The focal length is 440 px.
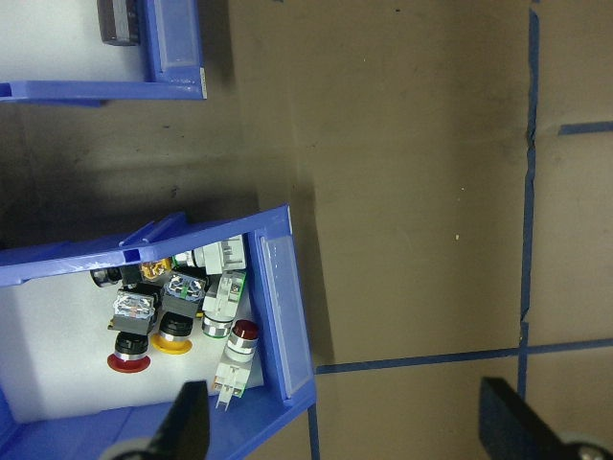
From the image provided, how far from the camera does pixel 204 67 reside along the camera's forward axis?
0.404 meters

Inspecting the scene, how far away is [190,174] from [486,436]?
0.355 meters

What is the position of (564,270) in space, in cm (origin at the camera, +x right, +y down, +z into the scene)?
(26.7, 4.4, 46.5)

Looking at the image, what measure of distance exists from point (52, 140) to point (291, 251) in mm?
251

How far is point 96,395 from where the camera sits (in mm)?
460

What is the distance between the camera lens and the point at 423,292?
0.465 m

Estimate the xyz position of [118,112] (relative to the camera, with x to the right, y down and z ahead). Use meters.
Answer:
(-0.179, -0.108, 0.411)

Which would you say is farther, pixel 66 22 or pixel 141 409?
pixel 141 409

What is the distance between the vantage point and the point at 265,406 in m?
0.415

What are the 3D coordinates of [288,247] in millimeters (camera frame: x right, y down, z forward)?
(-18, 16, 374)

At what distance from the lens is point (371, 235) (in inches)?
17.64

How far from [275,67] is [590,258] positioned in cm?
37.6

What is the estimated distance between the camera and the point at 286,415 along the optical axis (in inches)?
15.71

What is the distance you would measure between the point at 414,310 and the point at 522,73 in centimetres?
25.6

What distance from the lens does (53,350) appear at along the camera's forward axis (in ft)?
1.474

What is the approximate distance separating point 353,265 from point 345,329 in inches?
2.79

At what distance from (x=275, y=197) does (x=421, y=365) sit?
243mm

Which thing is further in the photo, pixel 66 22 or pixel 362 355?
pixel 362 355

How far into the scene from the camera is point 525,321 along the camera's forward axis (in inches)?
18.78

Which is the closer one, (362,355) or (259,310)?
(259,310)

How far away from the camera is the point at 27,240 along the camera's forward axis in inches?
17.16
